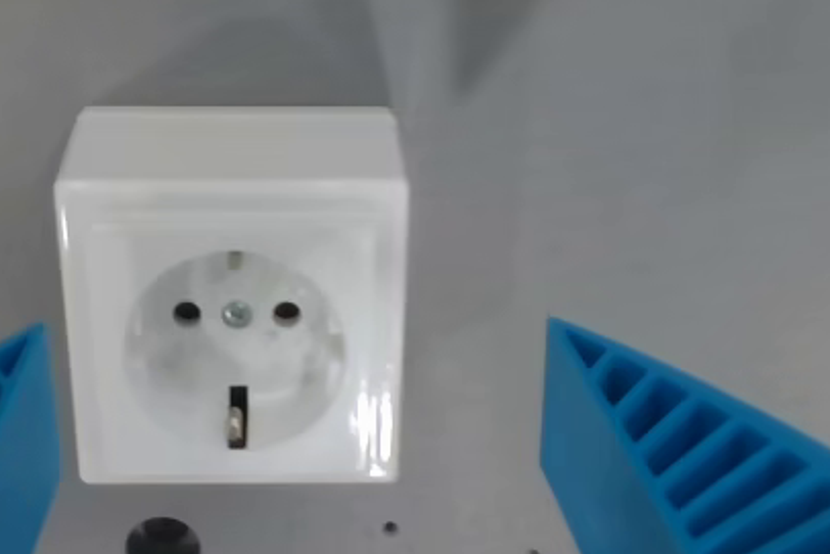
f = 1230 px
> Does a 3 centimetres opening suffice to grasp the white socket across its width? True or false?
False.
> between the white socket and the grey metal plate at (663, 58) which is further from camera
The grey metal plate.
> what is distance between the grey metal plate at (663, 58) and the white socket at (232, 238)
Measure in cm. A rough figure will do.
10 centimetres.
